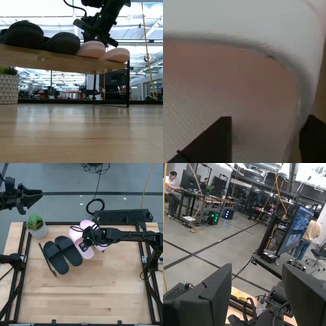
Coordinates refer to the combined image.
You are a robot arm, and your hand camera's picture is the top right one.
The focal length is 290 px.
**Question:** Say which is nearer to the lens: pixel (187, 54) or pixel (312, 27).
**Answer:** pixel (312, 27)

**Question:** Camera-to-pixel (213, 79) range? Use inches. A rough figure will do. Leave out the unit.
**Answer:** 5

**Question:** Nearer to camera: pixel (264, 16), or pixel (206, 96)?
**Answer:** pixel (264, 16)

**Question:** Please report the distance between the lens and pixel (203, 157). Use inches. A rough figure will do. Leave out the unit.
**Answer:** 3

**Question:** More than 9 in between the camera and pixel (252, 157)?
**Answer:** Nope.

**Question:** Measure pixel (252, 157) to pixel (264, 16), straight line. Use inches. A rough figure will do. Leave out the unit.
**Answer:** 2

